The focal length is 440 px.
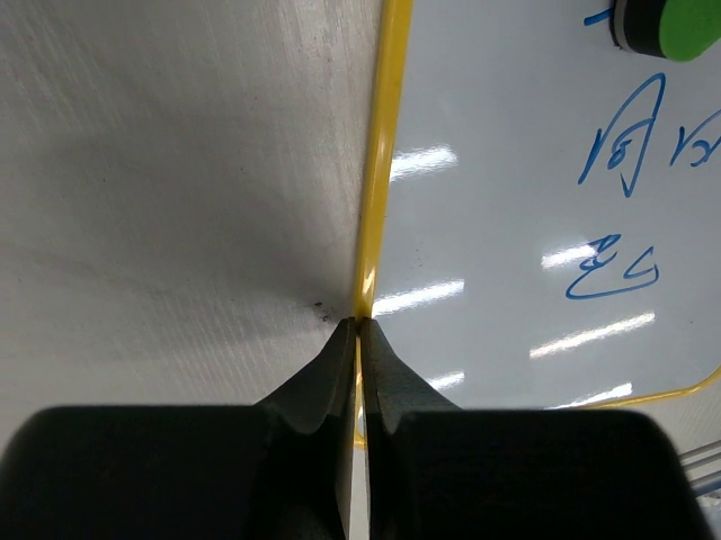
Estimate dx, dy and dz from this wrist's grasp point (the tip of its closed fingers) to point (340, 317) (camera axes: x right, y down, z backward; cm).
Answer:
(-0.6, -0.3, -0.2)

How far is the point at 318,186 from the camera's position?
4.86 inches

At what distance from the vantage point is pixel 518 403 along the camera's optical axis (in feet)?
0.699

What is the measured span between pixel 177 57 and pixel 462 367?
0.149m

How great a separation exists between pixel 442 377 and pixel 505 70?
11.9 cm

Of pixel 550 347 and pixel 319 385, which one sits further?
pixel 550 347

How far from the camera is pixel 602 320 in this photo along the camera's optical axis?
0.635 feet

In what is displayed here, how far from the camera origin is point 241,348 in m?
0.149

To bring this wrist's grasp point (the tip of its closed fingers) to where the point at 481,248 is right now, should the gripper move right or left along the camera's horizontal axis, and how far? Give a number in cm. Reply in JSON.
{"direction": "right", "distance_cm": 4.2}

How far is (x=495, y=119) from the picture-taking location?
126 millimetres

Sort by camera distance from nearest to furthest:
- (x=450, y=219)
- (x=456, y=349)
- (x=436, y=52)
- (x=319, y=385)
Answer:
(x=319, y=385) < (x=436, y=52) < (x=450, y=219) < (x=456, y=349)

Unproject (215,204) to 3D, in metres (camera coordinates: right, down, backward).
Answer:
(-0.040, -0.020, -0.119)

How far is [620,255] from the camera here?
0.558 feet

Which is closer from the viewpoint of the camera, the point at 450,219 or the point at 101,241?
the point at 101,241

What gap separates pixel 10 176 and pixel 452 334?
145mm

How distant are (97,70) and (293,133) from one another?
45mm

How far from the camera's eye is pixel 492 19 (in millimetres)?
111

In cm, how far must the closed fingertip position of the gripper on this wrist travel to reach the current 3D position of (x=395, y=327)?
1.9

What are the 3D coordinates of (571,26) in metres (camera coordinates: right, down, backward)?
(0.056, -0.067, -0.117)

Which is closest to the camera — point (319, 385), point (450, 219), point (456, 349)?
point (319, 385)

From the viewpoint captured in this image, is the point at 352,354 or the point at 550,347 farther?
the point at 550,347

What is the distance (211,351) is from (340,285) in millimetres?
48

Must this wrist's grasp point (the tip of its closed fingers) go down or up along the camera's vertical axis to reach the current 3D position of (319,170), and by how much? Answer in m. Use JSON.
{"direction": "up", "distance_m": 0.046}

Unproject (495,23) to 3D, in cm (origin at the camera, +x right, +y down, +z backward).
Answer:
(3.4, -6.5, -11.1)

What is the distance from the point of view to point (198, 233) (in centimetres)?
12.2

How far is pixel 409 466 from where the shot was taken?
0.099ft

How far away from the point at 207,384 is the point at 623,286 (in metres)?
0.169
